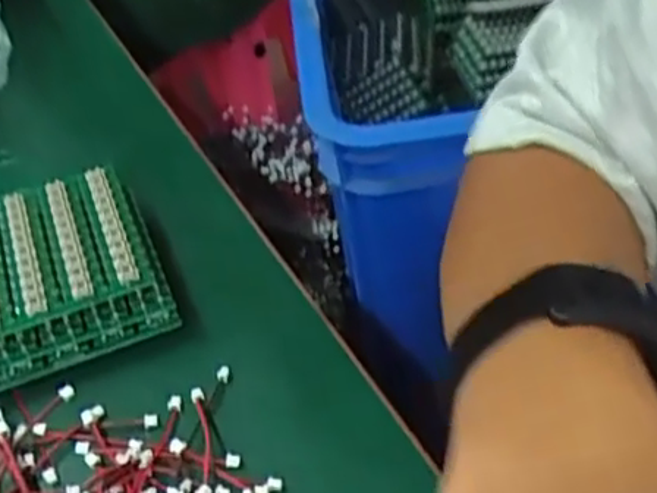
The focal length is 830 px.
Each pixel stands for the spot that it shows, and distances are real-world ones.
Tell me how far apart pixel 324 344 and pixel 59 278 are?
10.7cm

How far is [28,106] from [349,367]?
0.846ft

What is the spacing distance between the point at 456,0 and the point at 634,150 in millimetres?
555

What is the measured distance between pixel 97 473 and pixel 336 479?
8.2 cm

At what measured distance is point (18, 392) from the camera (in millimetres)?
316

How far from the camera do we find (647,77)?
27.3cm

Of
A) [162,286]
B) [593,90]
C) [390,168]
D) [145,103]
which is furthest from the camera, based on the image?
[390,168]

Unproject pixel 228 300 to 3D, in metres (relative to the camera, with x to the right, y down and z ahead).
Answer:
(-0.041, 0.022, 0.339)

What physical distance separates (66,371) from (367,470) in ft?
0.40

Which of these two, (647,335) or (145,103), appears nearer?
(647,335)

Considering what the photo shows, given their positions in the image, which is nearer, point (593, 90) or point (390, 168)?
point (593, 90)

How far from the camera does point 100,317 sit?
12.65 inches

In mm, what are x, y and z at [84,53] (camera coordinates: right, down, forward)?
(-142, -112, 484)

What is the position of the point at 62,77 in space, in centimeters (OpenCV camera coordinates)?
(-15.2, -9.6, 47.2)

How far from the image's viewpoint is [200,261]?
0.36 meters

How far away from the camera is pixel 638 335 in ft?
0.72

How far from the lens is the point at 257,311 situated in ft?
1.10

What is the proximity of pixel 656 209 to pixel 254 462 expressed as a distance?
16.9 cm

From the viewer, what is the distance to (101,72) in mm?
468

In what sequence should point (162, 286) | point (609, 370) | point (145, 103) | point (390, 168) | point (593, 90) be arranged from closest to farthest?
point (609, 370)
point (593, 90)
point (162, 286)
point (145, 103)
point (390, 168)

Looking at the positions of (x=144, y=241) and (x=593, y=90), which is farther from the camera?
(x=144, y=241)

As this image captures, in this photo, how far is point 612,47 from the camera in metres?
0.28

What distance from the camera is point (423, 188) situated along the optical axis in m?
0.51
